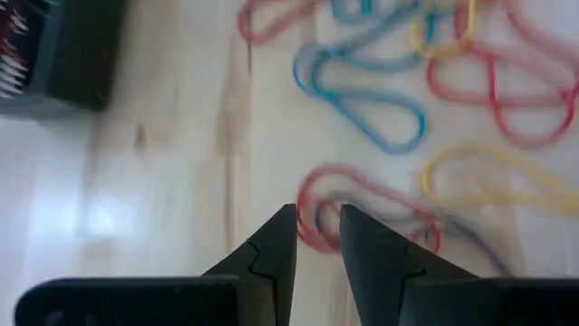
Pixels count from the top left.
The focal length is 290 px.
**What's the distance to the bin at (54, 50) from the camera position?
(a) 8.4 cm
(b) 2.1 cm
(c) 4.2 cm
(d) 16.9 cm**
d

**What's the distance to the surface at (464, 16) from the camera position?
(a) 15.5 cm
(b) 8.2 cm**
a

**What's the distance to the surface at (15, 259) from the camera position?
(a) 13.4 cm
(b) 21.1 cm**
b

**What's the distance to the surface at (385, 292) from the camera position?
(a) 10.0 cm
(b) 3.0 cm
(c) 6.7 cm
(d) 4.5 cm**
c

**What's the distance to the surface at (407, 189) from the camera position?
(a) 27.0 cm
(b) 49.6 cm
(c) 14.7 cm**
c

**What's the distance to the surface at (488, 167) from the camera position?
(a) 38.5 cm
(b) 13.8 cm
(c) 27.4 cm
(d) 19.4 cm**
b

